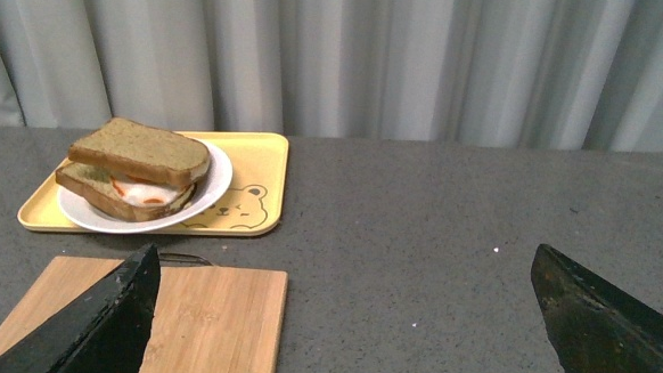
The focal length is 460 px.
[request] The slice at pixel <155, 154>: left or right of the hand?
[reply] left
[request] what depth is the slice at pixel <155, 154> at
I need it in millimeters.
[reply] about 514 millimetres
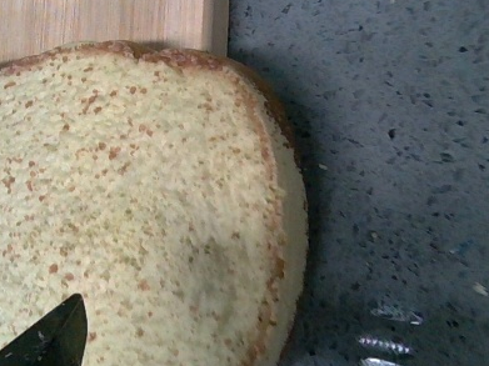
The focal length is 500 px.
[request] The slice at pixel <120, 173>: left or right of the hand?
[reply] left
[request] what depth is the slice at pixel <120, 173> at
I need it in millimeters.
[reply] about 138 millimetres
